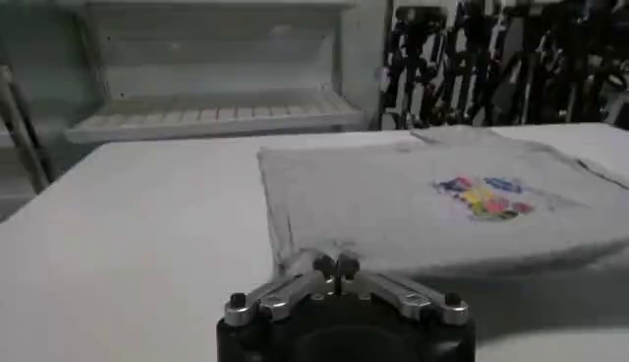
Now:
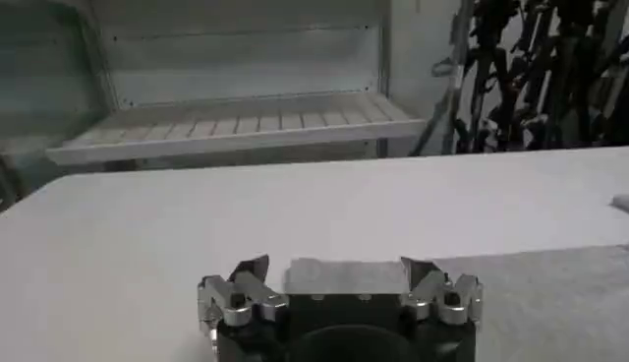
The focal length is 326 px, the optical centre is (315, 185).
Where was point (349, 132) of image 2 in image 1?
[307, 120]
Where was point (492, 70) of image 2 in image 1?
[417, 75]
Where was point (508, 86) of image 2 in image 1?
[426, 87]
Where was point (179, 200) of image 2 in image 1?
[195, 155]
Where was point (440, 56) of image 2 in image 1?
[373, 64]
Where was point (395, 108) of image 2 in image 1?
[344, 103]
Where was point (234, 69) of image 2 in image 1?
[212, 67]
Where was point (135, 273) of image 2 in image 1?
[182, 186]
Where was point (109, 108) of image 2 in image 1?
[103, 98]
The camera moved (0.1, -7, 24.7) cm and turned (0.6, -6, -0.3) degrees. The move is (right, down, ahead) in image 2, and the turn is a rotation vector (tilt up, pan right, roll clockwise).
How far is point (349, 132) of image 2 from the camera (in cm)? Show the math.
In image 1: (307, 120)
Lens distortion: small
Without the rotation = (307, 120) rotated by (-0.6, 6, 0.3) degrees = (342, 123)
Shift in y = 123 - 132 = -9 px, too small to triangulate
Depth ≈ 81.5 cm
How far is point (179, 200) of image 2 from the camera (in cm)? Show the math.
In image 1: (195, 155)
Lens distortion: small
Without the rotation = (195, 155) rotated by (-0.6, 6, 0.3) degrees = (233, 159)
Shift in x = 233 - 179 = 54 px
Pixels from centre = 233 - 315 = -82 px
Depth = (focal length × move right - pixels from centre × move ahead) / shift = (326 × 0.1 - (-82) × 24.7) / 54 = (32.6 - (-2025.4)) / 54 = 2058 / 54 = 38.1 cm
